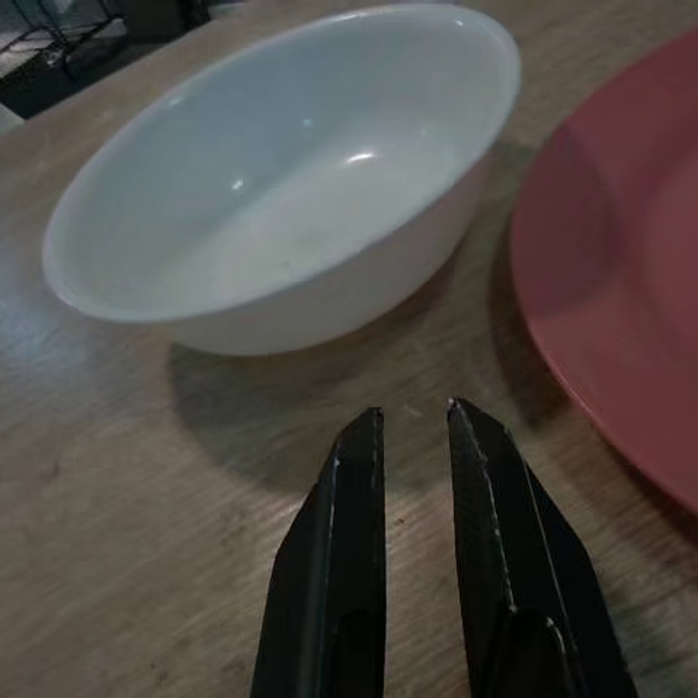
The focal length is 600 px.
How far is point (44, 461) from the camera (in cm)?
19.0
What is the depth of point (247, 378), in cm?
18.2
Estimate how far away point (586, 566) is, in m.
0.07
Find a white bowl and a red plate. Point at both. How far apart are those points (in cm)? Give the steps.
White bowl: at (294, 189), depth: about 22.7 cm
Red plate: at (669, 247), depth: about 14.6 cm
Offset across the image: about 10.8 cm
Depth offset = 22.7 - 14.6 = 8.1 cm
Distance = sqrt(offset across the image^2 + depth offset^2) = sqrt(10.8^2 + 8.1^2) = 13.5 cm
